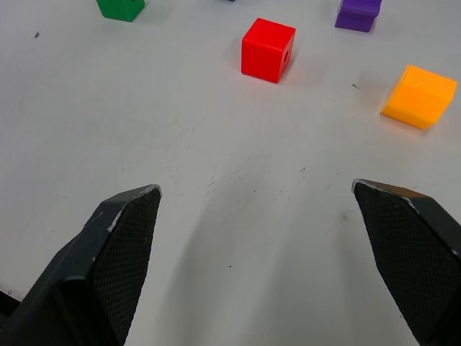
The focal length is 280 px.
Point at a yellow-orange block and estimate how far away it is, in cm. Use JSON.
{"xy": [421, 95], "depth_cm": 16.7}
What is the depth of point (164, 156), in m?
0.171
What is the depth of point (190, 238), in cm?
14.4
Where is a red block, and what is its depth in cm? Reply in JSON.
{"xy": [268, 41], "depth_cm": 18.8}
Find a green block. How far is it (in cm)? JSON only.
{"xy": [122, 10], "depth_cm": 23.6}
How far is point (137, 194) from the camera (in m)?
0.084
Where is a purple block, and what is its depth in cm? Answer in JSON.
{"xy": [357, 14], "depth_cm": 22.7}
